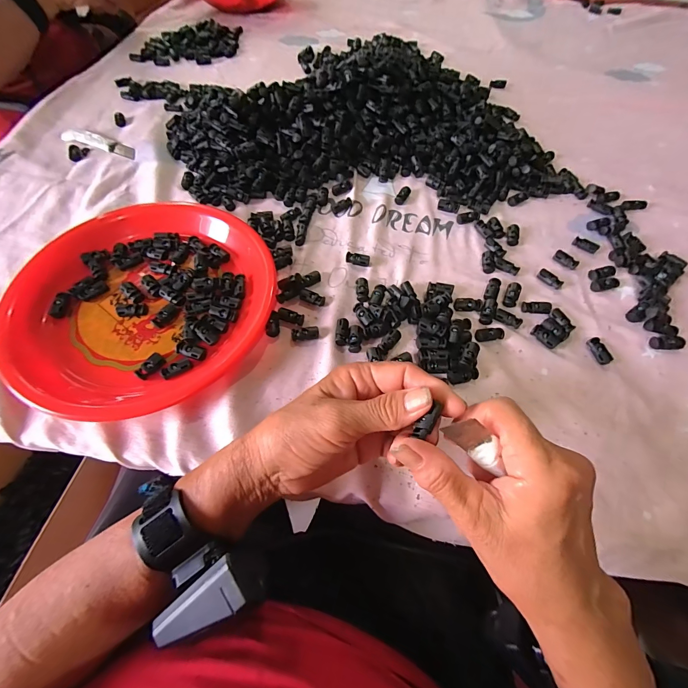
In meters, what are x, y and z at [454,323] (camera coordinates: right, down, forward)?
(0.110, -0.020, 0.337)

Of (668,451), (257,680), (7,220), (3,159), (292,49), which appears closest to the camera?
(257,680)

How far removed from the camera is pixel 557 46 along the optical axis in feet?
2.122

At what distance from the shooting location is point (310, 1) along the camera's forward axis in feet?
2.474

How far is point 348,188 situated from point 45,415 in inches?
16.24

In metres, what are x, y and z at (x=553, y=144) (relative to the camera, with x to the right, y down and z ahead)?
(0.308, -0.293, 0.503)

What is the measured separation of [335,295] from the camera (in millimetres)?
367

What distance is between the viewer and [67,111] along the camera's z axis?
0.524 meters

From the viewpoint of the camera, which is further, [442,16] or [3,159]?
[442,16]

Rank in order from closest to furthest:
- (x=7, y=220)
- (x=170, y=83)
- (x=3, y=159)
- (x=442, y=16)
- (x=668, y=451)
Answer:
(x=668, y=451), (x=7, y=220), (x=3, y=159), (x=170, y=83), (x=442, y=16)

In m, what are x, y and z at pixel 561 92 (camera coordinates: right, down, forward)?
(0.362, -0.417, 0.570)

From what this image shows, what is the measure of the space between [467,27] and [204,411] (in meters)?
0.869

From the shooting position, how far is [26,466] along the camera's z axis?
672mm

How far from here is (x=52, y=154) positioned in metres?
0.472

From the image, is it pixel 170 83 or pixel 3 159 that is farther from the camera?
pixel 170 83

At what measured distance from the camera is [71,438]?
285 millimetres

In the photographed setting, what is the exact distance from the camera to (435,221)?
1.409 feet

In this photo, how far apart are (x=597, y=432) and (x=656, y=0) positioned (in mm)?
1064

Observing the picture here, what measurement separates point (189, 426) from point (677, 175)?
2.268 feet

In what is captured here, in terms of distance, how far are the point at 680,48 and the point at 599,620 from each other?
3.205ft

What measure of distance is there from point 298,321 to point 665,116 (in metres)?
0.681

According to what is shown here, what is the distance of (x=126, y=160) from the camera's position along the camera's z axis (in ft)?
1.539

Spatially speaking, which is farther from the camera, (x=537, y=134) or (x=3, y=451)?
(x=3, y=451)
